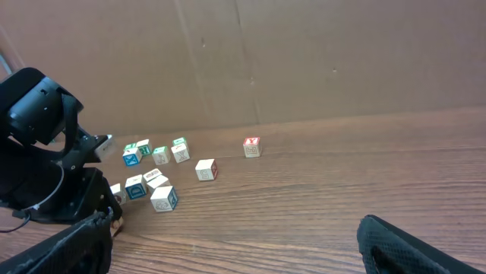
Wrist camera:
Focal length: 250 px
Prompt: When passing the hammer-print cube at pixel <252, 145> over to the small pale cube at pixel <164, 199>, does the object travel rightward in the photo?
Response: No

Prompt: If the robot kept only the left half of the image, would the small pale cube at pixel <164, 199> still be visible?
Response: Yes

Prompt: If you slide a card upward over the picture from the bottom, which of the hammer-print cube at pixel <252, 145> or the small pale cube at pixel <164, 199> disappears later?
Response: The hammer-print cube

